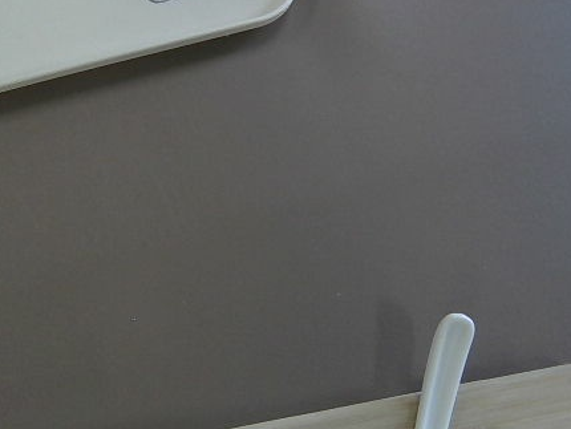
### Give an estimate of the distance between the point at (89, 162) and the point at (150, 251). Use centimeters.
5.8

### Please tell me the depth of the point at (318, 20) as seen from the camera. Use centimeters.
35.7

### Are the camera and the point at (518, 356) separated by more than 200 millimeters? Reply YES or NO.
YES

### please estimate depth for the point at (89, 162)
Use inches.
12.6

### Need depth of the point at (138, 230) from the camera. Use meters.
0.314

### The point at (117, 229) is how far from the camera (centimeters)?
31.3

